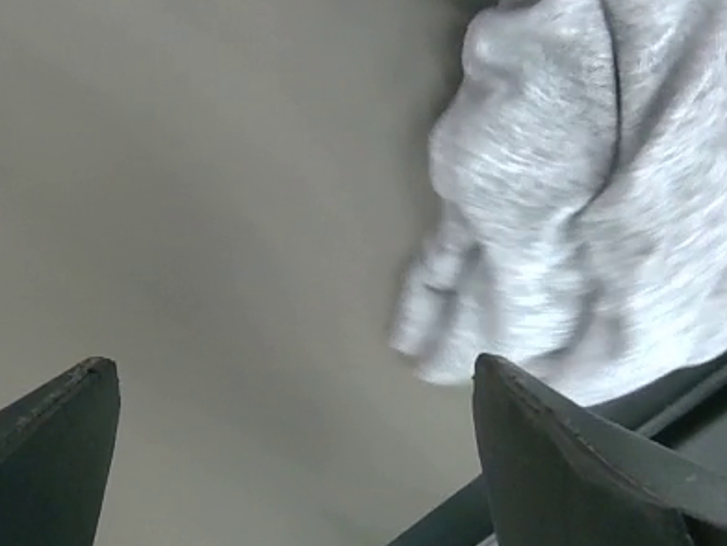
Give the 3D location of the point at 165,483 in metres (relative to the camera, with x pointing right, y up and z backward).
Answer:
(-0.082, -0.087, -0.291)

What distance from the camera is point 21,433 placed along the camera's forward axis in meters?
0.097

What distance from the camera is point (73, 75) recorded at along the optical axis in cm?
22.7

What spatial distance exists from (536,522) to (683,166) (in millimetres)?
136

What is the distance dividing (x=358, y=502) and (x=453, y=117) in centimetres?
16.0

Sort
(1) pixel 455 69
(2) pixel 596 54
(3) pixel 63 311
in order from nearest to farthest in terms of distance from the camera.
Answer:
(2) pixel 596 54 < (1) pixel 455 69 < (3) pixel 63 311

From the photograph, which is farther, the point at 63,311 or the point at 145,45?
the point at 63,311

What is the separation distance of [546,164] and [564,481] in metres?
0.129

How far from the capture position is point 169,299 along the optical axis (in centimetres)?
25.9

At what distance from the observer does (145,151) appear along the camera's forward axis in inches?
9.36

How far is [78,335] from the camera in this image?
0.869 feet

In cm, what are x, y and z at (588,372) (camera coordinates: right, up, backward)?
(7.5, -3.3, -25.1)

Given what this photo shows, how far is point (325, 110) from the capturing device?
0.233 meters

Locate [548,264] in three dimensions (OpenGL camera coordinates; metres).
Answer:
(0.057, 0.003, -0.233)

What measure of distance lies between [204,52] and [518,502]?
16.7 cm

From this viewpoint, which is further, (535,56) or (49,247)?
(49,247)

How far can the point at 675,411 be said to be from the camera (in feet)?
0.923

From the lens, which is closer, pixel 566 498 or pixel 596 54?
pixel 566 498

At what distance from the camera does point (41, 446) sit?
0.333 ft

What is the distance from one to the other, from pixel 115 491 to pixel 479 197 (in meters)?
0.194

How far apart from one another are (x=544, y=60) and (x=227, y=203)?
0.110 meters

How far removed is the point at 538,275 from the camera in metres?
0.236

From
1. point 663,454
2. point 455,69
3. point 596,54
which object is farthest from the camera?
point 455,69
